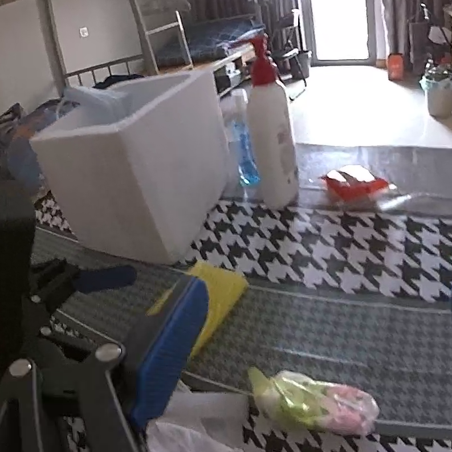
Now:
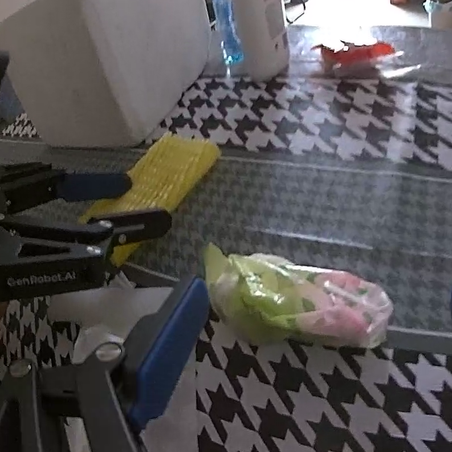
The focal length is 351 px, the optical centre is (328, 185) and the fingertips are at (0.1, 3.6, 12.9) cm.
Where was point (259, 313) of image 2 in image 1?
[292, 416]
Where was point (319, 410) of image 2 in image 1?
out of view
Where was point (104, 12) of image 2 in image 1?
[146, 155]
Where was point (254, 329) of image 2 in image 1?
[286, 423]
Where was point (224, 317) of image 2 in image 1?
[266, 417]
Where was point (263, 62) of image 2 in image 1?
[277, 194]
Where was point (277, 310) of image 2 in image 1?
[304, 414]
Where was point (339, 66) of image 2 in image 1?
[342, 202]
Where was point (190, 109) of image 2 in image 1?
[216, 233]
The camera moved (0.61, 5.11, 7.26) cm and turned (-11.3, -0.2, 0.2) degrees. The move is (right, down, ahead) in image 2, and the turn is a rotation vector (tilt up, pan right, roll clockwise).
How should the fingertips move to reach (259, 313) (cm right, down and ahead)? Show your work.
Match in image 1: (292, 416)
Lens distortion: too large to triangulate
Estimated depth ≈ 12.4 cm
Right of the camera ≈ -2.6 cm
Down from the camera ≈ 4.8 cm
Offset = (right, down, depth) - fingertips = (-2.6, 4.8, 12.4) - (0.1, 3.6, 12.9) = (-2.7, 1.2, -0.5) cm
If I closed now, would that point be between the fingertips? maybe
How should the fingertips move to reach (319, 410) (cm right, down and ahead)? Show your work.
Match in image 1: out of view, so can't triangulate
Estimated depth ≈ 12.4 cm
Right of the camera ≈ -0.4 cm
Down from the camera ≈ 9.3 cm
Offset = (right, down, depth) - fingertips = (-0.4, 9.3, 12.4) - (0.1, 3.6, 12.9) = (-0.5, 5.7, -0.5) cm
If I closed now, would that point be between the fingertips? no
